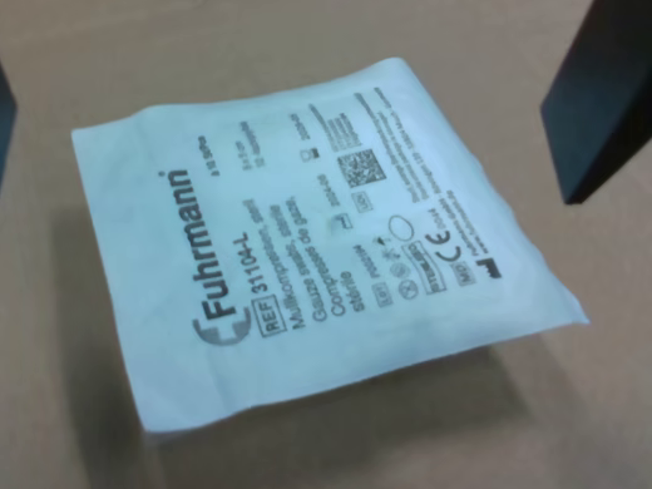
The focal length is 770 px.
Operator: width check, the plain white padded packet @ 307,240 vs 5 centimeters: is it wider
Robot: Yes.
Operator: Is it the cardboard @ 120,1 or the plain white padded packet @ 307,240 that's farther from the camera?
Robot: cardboard
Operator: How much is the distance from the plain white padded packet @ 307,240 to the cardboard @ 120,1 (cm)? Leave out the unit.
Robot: 10.8
